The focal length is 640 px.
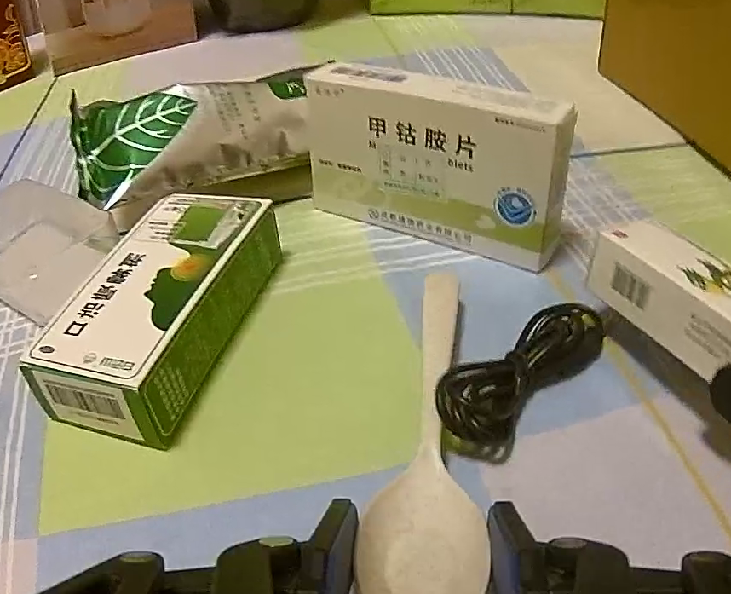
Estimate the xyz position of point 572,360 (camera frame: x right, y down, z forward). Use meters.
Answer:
(0.075, 0.022, 0.223)

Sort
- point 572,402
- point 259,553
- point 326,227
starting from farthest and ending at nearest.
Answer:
point 326,227, point 572,402, point 259,553

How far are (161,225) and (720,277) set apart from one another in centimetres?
21.7

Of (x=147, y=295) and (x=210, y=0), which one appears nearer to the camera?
(x=147, y=295)

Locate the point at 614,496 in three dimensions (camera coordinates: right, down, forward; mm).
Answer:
(78, 62, 182)

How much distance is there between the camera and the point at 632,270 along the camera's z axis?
0.676 ft

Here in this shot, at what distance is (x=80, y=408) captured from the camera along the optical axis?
0.672 ft

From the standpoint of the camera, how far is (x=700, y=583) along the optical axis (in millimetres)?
78

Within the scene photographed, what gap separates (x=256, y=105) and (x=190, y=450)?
17.2 cm

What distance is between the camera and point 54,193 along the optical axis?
0.340 m

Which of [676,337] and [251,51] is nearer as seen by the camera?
[676,337]

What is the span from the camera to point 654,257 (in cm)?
20.2

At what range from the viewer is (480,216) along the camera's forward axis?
270mm

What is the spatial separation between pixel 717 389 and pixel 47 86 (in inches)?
20.93

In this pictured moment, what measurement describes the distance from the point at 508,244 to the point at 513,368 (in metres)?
0.080

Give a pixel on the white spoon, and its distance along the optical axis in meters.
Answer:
(423, 551), 0.145 meters

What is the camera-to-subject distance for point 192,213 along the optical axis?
26.4 cm

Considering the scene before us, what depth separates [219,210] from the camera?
0.869 feet
